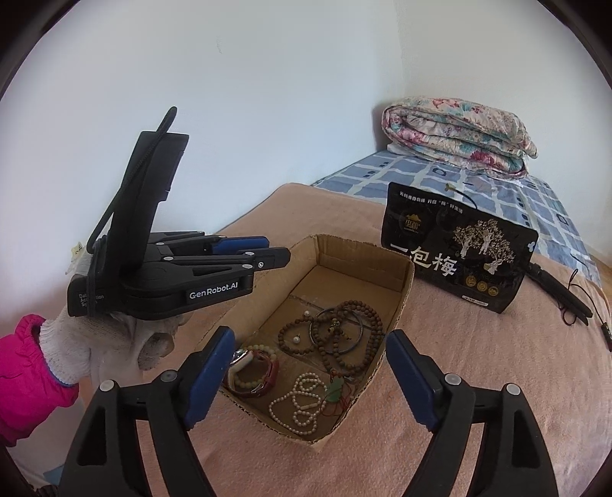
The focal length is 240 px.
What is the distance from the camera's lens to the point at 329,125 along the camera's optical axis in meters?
0.721

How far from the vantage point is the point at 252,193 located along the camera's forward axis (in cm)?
59.2

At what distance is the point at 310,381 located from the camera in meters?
0.242

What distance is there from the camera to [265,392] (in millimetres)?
226

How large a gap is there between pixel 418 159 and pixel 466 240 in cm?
84.1

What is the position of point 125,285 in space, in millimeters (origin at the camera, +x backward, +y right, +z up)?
(-95, -94, -10)

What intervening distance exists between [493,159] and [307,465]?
3.830ft

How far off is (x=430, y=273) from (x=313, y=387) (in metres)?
0.238

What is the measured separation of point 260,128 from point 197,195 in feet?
0.784

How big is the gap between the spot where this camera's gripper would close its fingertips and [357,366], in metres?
0.156

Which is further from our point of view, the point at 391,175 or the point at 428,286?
the point at 391,175

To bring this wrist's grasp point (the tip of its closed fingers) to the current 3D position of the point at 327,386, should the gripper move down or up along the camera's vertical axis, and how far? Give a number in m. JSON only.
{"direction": "down", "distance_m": 0.098}

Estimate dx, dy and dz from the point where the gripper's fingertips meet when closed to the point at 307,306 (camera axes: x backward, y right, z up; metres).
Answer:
(-0.204, -0.001, -0.022)

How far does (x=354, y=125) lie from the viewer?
2.734ft

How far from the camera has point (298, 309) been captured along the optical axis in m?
0.331

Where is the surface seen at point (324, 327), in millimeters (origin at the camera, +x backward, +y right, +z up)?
(-301, 23, -81)

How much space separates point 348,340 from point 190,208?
1.389 feet

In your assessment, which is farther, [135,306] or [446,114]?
[446,114]

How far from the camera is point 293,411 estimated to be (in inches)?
8.55

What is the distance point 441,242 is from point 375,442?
27.5 cm

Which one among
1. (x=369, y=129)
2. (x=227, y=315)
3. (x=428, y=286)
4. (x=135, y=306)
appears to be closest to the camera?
(x=135, y=306)

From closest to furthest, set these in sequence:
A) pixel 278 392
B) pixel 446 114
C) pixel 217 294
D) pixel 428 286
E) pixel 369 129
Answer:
pixel 217 294
pixel 278 392
pixel 428 286
pixel 446 114
pixel 369 129

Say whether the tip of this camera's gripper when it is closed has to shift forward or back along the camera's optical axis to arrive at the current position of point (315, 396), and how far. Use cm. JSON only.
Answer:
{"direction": "forward", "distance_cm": 9.8}

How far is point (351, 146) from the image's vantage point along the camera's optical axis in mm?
877

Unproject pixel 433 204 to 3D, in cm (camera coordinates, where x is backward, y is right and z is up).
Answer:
(-28.4, 17.4, 8.4)

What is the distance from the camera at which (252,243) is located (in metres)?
0.222

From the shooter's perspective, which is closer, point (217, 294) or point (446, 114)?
point (217, 294)
